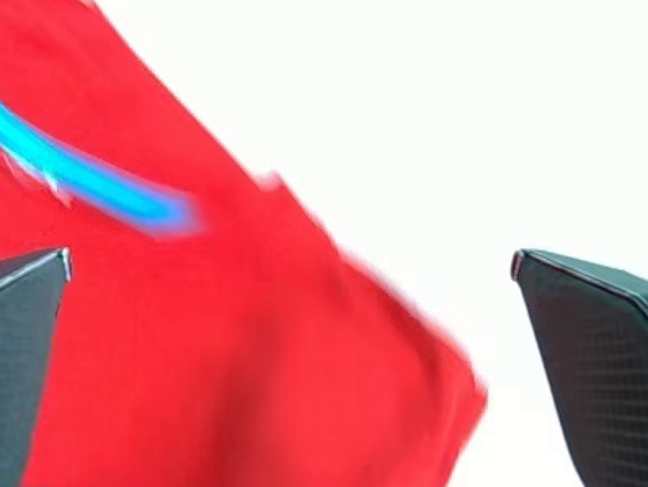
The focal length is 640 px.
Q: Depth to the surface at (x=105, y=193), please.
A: 0.191 meters
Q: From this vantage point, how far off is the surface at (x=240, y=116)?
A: 0.225 meters
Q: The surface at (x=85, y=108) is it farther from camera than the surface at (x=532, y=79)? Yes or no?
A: no
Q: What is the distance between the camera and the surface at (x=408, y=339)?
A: 0.218 meters
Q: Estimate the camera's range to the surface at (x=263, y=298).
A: 0.204 meters
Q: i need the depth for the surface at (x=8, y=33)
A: 0.196 meters
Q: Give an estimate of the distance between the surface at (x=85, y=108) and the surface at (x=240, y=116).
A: 0.054 meters
